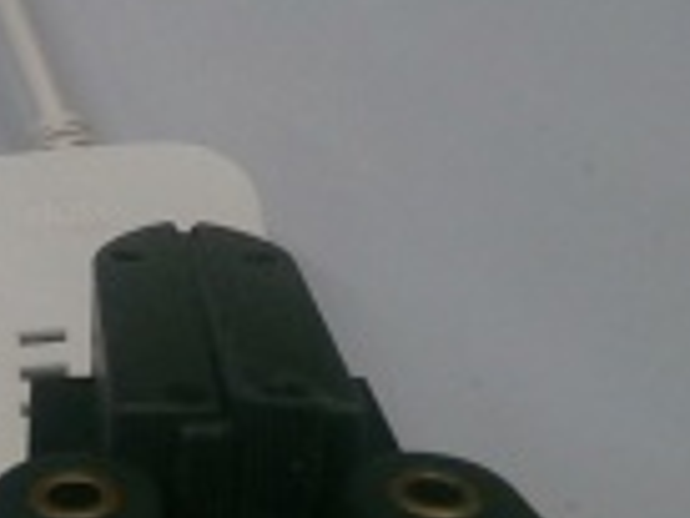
How far is pixel x=460, y=379 from me, looking through this camera?
A) 367 millimetres
B) 122 millimetres
C) 638 millimetres
D) 212 millimetres
Answer: D
Along the optical axis, what's the offset from pixel x=22, y=223 to pixel x=475, y=193?
A) 59 millimetres
B) 166 millimetres
C) 35 millimetres
D) 99 millimetres
Answer: A
what depth is pixel x=632, y=314 at
A) 35 millimetres
B) 65 millimetres
C) 226 millimetres
D) 121 millimetres
Answer: C
What's the distance from my viewpoint to pixel x=188, y=208?
A) 790 millimetres
B) 382 millimetres
C) 1633 millimetres
D) 185 millimetres
Answer: D
how far behind pixel x=632, y=505, depth-wise, is pixel x=576, y=238?
A) 32 millimetres
B) 15 millimetres
Answer: A
How far is it from pixel x=460, y=379 over to pixel x=22, y=223?
A) 85 millimetres
B) 41 millimetres
Answer: A
Estimate the real-world distance between pixel x=632, y=505 and pixel x=632, y=314.
A) 40 millimetres
B) 18 millimetres
Answer: A
